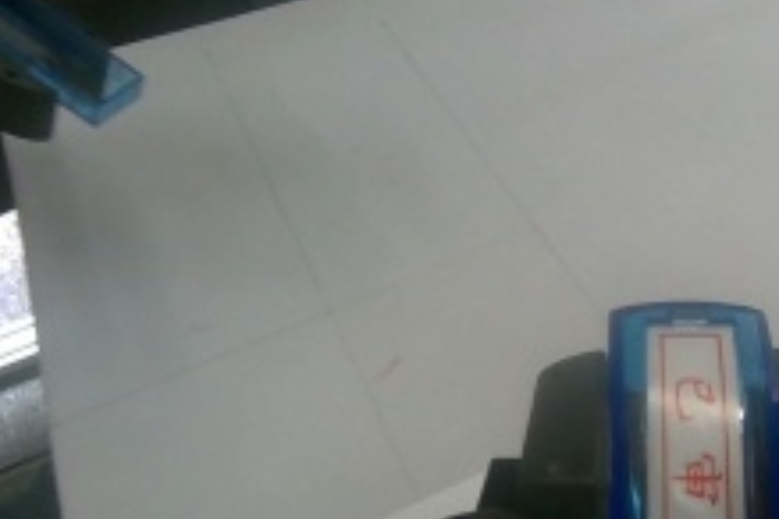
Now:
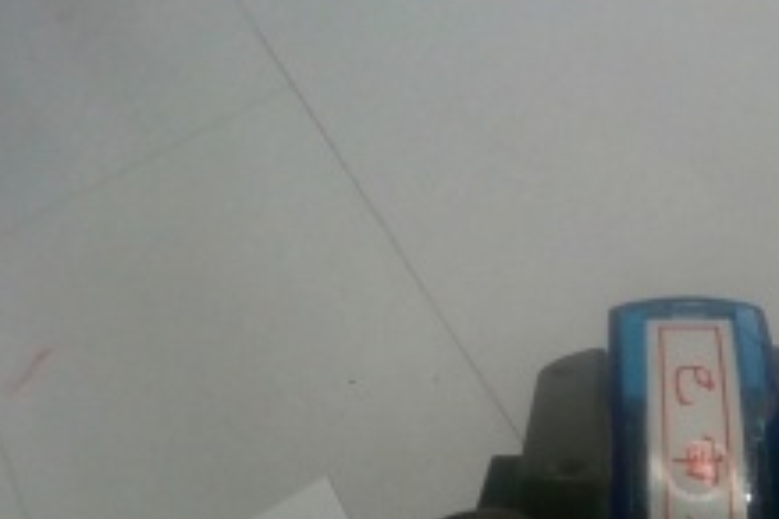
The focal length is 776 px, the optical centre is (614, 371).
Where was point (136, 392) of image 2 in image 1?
[454, 383]
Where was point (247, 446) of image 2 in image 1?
[522, 414]
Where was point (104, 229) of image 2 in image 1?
[427, 296]
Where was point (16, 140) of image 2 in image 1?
[370, 246]
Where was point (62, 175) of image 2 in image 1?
[399, 267]
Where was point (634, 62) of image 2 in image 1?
[740, 224]
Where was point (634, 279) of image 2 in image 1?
hidden
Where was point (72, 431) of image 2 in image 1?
[417, 402]
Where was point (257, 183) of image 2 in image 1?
[518, 277]
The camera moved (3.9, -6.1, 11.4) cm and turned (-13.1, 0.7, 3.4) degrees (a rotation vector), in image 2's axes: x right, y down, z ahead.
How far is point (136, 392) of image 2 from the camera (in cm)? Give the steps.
Same point in image 1: (454, 383)
Lens distortion: small
Without the rotation = (454, 383) rotated by (13.1, -0.7, -3.4) degrees = (436, 213)
Shift in x = 436 - 136 = 300 px
Pixels from centre = 436 - 614 = -178 px
Depth = (focal length * move right - pixels from centre * move ahead) / shift = (776 * 3.9 - (-178) * 11.4) / 300 = (3026.4 - (-2029.2)) / 300 = 5055.6 / 300 = 16.9 cm
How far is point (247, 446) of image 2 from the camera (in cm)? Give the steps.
Same point in image 1: (522, 414)
Lens distortion: small
Without the rotation = (522, 414) rotated by (13.1, -0.7, -3.4) degrees = (509, 241)
Shift in x = 509 - 247 = 262 px
Pixels from centre = 509 - 614 = -105 px
Depth = (focal length * move right - pixels from centre * move ahead) / shift = (776 * 3.9 - (-105) * 11.4) / 262 = (3026.4 - (-1197)) / 262 = 4223.4 / 262 = 16.1 cm
